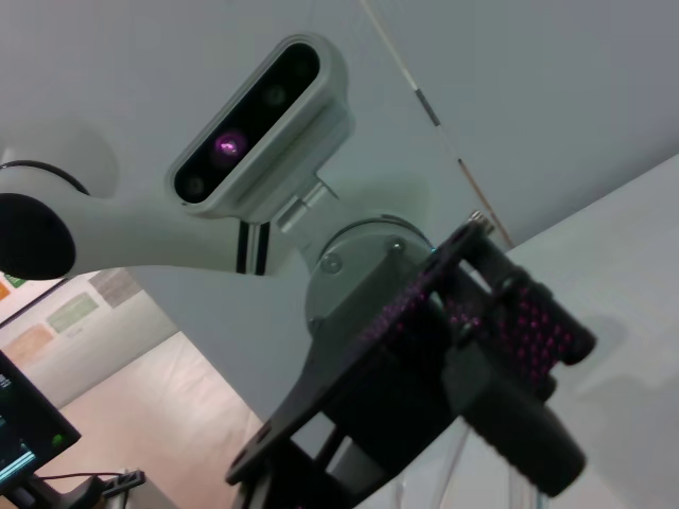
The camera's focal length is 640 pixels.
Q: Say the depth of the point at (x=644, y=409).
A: The camera sees the point at (x=644, y=409) at a depth of 0.410 m.
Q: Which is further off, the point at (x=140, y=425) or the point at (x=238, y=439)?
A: Between the point at (x=140, y=425) and the point at (x=238, y=439), the more distant from the lens is the point at (x=140, y=425).
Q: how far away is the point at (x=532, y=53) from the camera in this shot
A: The camera sees the point at (x=532, y=53) at a depth of 0.596 m.
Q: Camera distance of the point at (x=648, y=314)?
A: The camera sees the point at (x=648, y=314) at a depth of 0.483 m.
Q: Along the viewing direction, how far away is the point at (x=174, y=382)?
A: The distance from the camera to the point at (x=174, y=382) is 2.663 m.
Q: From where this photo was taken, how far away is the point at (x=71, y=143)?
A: From the lens, the point at (x=71, y=143) is about 0.606 m away.
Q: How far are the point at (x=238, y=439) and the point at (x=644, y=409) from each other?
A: The distance of the point at (x=238, y=439) from the point at (x=644, y=409) is about 1.712 m.
